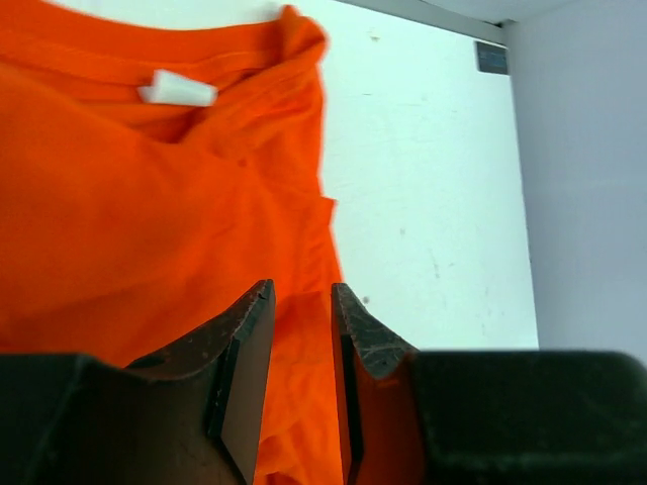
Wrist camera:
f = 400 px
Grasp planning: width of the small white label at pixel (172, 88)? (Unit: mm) approximately 13 millimetres
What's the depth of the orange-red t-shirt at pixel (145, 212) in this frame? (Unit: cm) approximately 16.7 centimetres
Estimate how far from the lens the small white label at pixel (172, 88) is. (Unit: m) approximately 0.172 metres
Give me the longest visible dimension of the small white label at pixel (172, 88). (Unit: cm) approximately 3.1 centimetres
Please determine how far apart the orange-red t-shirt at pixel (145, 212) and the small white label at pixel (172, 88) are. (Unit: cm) approximately 5.6 centimetres
